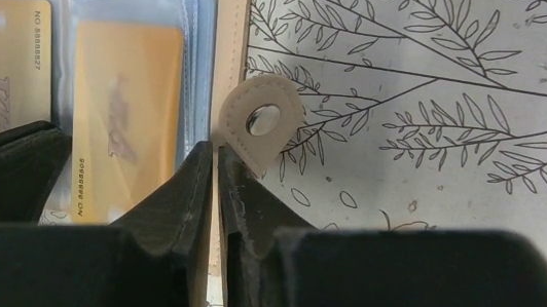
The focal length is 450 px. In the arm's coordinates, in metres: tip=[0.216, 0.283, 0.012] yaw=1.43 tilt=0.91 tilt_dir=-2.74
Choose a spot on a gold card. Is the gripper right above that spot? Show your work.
Gold card: pixel (2, 27)
Going straight down, the gripper lands at: (214, 154)
Gap right in the image: about -0.108 m
Gap up in the image: about 0.044 m
Image right, in the arm's axes = (cos(yaw), sin(yaw)) = (cos(1.43), sin(1.43)) = (0.140, 0.990)
Image up, in the arm's axes = (-sin(yaw), cos(yaw)) = (-0.990, 0.140)
Move = gap right * image right + gap up * image up = -0.108 * (0.140, 0.990) + 0.044 * (-0.990, 0.140) = (-0.059, -0.101) m
New position = tip + move = (0.216, 0.283) + (-0.059, -0.101) = (0.157, 0.182) m
Distance to move = sqrt((-0.059)^2 + (-0.101)^2) = 0.117 m
Lined up (within 0.02 m)? 0.117 >= 0.02, so no
